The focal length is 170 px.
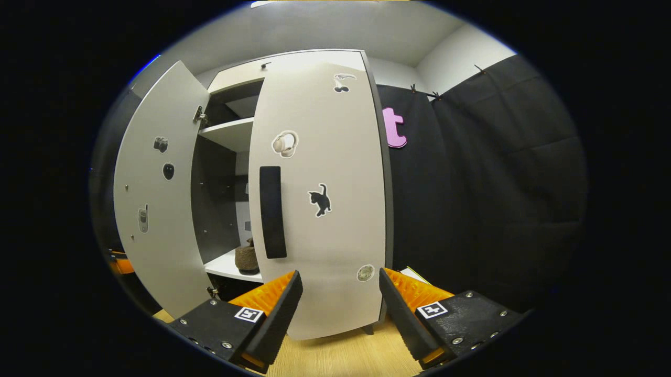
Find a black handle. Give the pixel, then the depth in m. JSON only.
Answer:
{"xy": [272, 212], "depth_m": 0.232}

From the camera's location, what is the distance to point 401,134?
0.753 metres

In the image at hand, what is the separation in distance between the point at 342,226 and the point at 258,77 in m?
0.497

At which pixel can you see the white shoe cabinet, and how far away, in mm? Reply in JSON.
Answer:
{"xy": [238, 82], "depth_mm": 321}

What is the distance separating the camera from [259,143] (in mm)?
271

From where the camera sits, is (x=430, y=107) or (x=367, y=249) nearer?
(x=367, y=249)

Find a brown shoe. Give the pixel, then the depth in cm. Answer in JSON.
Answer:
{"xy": [246, 258], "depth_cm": 33.4}

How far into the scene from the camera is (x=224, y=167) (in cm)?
50.6

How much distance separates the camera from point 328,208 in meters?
0.281

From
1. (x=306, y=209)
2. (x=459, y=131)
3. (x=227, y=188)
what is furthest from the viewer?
(x=459, y=131)

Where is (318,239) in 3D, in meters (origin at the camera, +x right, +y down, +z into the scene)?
(-0.030, 0.090, 0.275)

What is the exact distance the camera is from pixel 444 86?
1043mm

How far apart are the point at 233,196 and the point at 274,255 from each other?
473 millimetres

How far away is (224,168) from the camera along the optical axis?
509 mm

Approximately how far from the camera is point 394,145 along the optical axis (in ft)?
2.430

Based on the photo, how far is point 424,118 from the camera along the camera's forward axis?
783 millimetres

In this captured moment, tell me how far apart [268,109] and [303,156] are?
14.5cm

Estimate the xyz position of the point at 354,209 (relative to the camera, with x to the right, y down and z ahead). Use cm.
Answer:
(3.1, 3.4, 28.8)

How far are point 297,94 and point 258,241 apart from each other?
338 mm

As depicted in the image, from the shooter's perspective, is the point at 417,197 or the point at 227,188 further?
the point at 417,197
